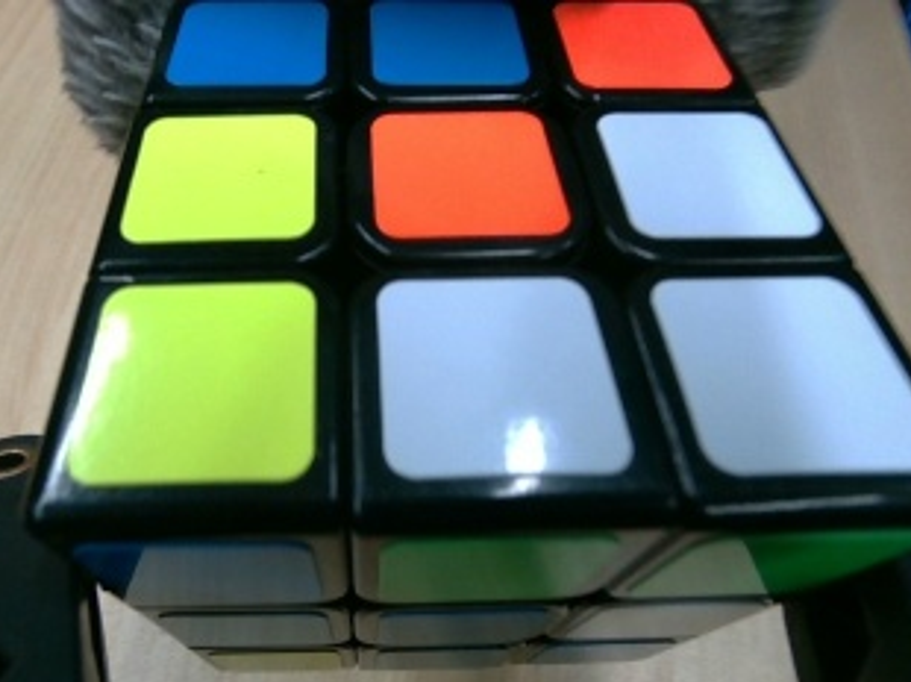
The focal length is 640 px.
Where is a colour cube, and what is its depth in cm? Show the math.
Location: (495, 410)
Edges: (74, 335), (891, 335)
Apparent size = 891 - 74 = 817 px
True size ~ 6.7 cm
Depth = focal length * true size / apparent size = 640 * 6.7 / 817 = 5.2 cm
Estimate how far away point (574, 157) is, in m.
0.064
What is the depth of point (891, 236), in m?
0.180
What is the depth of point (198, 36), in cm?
7.4
